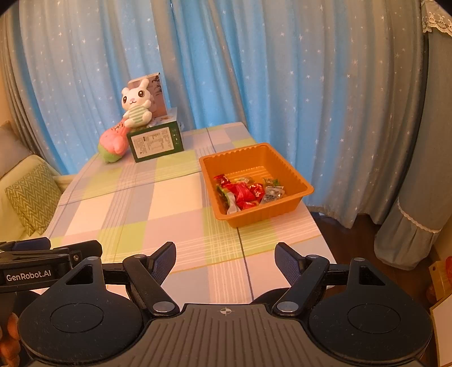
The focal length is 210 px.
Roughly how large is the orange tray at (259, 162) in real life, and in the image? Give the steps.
Physical size ~ 21.7 cm
Edge pixels: (208, 195), (296, 170)
Apparent size = sqrt((296 - 208)**2 + (195 - 170)**2) = 91 px
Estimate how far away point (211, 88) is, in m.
0.99
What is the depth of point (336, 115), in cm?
95.1
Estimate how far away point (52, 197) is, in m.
1.15
